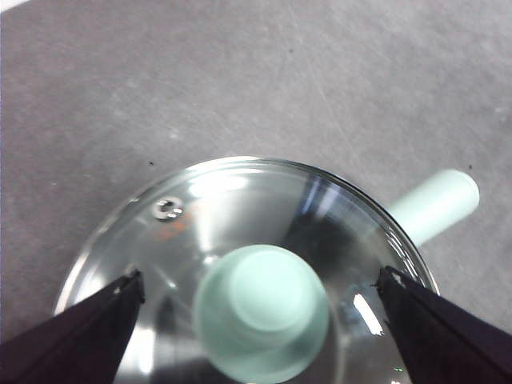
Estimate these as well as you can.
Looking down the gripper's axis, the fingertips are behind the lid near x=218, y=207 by 6 centimetres.
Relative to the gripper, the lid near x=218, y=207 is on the left.
